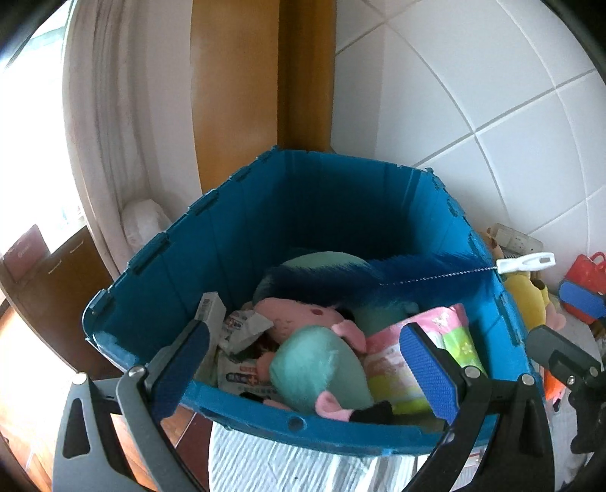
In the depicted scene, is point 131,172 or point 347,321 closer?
point 347,321

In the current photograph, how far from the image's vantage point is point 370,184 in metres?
0.54

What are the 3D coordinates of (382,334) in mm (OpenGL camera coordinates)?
(88, -88, -236)

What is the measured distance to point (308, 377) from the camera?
173 mm

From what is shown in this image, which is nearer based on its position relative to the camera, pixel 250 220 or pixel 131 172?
pixel 250 220

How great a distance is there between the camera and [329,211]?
61.1cm

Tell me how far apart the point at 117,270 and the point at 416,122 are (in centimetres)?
141.2

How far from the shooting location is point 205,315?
0.27 m

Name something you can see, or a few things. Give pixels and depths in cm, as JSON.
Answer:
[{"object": "pale curtain", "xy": [125, 132], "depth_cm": 76.1}, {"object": "blue crate", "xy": [264, 226], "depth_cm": 48.4}]

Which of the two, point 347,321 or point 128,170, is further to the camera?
point 128,170

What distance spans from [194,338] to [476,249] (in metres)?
0.31

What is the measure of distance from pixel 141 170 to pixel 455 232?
1.33 m

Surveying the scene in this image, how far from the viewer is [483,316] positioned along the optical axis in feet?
0.65

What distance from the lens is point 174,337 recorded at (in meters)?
0.24

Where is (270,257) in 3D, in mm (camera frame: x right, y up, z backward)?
(-73, -6, -531)

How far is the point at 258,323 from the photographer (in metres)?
0.26

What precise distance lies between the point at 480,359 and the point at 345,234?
1.615 ft

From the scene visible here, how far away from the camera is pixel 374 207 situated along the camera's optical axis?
22.56 inches
